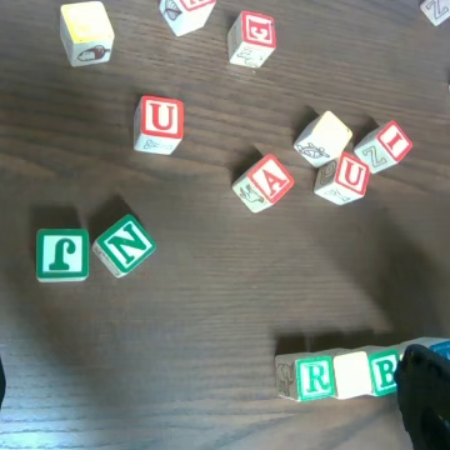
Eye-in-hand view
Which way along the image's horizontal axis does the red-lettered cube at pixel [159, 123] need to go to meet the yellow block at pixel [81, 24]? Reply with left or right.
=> Left.
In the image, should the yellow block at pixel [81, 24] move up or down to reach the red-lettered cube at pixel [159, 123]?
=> Down.
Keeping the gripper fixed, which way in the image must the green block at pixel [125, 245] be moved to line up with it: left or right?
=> Right.
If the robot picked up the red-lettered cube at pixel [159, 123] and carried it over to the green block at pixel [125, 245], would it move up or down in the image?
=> Down.
